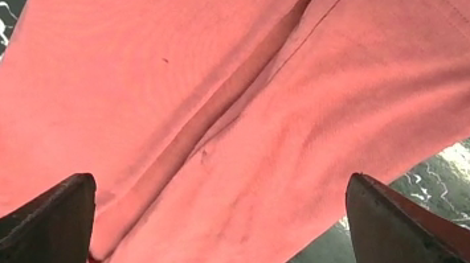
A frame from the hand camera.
How far to go forward till I'm level with the cloth at (280, 5)? In centimeters, please.
13.7
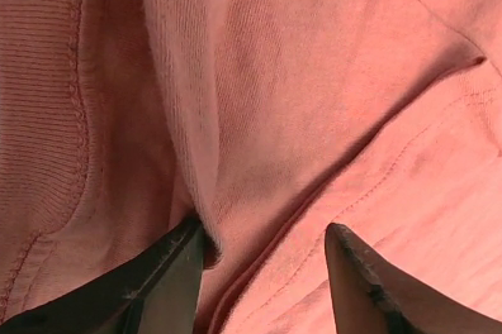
How far to go forward till I'm level with the cloth at (410, 52)? In centimeters, please.
5.7
